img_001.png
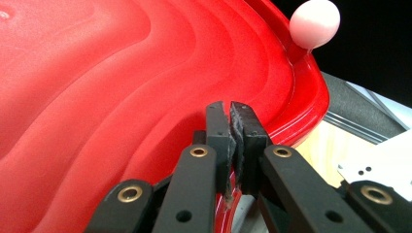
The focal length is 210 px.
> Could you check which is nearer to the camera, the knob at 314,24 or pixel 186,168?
pixel 186,168
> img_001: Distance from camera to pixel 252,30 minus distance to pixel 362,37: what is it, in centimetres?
-63
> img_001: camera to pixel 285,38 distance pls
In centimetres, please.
16
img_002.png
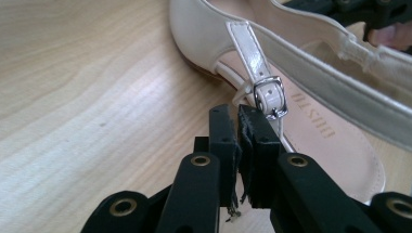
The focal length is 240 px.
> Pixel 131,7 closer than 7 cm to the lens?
no
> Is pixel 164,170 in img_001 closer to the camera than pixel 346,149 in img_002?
yes
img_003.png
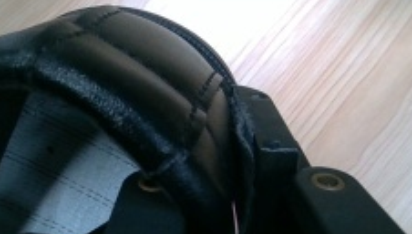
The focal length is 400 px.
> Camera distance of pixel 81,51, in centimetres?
7
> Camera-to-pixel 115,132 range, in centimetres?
7
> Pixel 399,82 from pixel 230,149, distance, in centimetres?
14
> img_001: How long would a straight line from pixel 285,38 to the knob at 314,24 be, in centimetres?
3
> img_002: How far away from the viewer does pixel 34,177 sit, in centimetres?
11
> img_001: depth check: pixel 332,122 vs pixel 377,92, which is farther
pixel 332,122
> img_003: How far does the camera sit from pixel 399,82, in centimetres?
20
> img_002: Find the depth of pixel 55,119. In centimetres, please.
13
